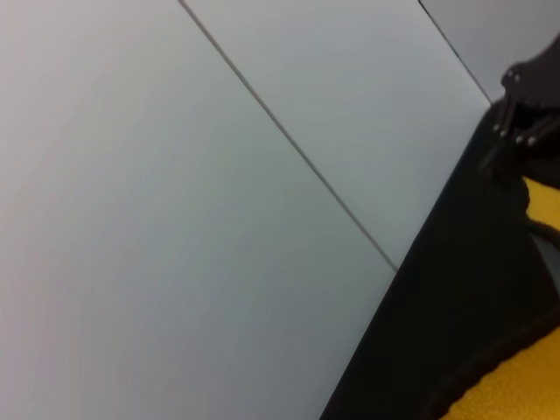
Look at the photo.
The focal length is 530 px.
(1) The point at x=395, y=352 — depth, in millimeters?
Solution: about 438 mm
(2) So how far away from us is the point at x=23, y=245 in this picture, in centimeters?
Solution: about 34.5 cm
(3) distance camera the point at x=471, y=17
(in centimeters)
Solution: about 75.2 cm
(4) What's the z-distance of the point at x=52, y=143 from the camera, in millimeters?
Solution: about 376 mm
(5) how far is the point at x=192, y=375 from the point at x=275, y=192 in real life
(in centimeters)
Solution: about 17.0 cm
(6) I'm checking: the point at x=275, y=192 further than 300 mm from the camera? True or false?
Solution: true
